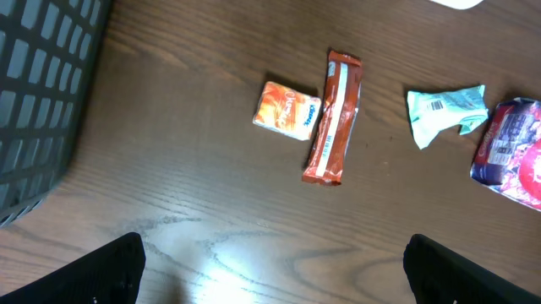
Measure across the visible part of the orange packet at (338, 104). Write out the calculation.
True span ≈ 17.1 cm
Endpoints: (321, 183), (349, 56)
Apparent span = √((349 - 321)² + (183 - 56)²) = 130 px
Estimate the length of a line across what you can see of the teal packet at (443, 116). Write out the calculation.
True span ≈ 9.9 cm
Endpoints: (410, 120), (487, 112)
Apparent span = √((487 - 410)² + (120 - 112)²) = 77 px
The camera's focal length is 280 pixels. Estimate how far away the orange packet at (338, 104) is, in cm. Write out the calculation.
Distance from the camera = focal length · true span / apparent span = 280 · 17.1 / 130 = 36.8 cm
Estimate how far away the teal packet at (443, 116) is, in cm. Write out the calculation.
Distance from the camera = focal length · true span / apparent span = 280 · 9.9 / 77 = 36.0 cm
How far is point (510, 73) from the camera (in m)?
0.407
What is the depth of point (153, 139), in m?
0.343
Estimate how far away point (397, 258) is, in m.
0.400
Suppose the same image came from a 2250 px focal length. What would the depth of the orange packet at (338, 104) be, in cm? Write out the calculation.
Distance from the camera = focal length · true span / apparent span = 2250 · 17.1 / 130 = 296.0 cm
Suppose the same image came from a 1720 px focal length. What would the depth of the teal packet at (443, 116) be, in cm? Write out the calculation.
Distance from the camera = focal length · true span / apparent span = 1720 · 9.9 / 77 = 221.1 cm
